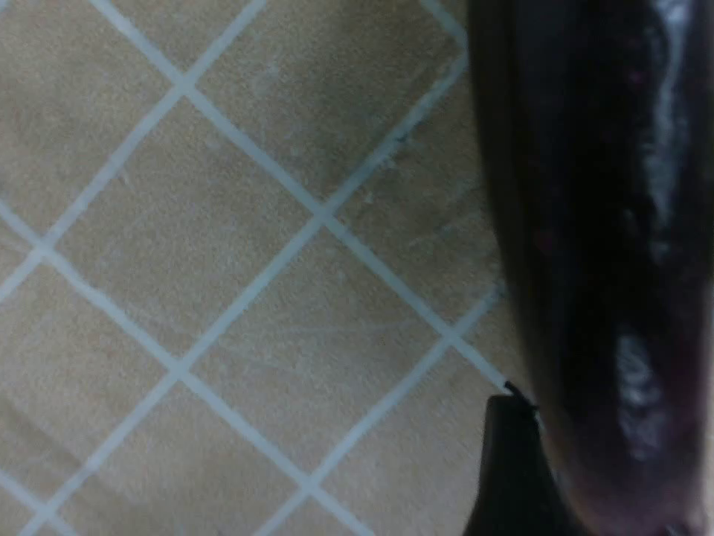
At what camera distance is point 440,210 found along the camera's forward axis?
16.3cm

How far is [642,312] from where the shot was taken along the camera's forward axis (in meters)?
0.11

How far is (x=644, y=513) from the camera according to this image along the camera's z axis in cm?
11.9

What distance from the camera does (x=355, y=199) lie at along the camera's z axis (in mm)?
164

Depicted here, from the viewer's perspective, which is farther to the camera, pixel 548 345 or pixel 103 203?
pixel 103 203

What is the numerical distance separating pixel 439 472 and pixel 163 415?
7.1cm

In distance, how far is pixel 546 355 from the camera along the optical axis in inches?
4.67

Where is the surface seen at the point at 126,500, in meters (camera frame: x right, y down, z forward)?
(-0.058, 0.059, 0.173)

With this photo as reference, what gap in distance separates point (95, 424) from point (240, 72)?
9.4cm

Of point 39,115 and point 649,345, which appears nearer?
point 649,345

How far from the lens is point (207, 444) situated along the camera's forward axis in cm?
17.1

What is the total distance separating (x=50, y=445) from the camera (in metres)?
0.17

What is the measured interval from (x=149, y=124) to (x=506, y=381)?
0.11 m

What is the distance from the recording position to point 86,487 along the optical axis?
0.570ft

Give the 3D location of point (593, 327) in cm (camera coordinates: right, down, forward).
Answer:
(4.0, 1.0, 11.1)

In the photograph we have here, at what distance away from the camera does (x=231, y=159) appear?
0.17 meters

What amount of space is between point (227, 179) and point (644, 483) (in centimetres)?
11.3

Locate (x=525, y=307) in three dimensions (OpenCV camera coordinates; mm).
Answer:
(31, 7, 121)

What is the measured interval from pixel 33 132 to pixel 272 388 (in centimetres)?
8.4

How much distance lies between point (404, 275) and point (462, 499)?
60 millimetres

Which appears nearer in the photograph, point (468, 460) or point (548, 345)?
point (548, 345)
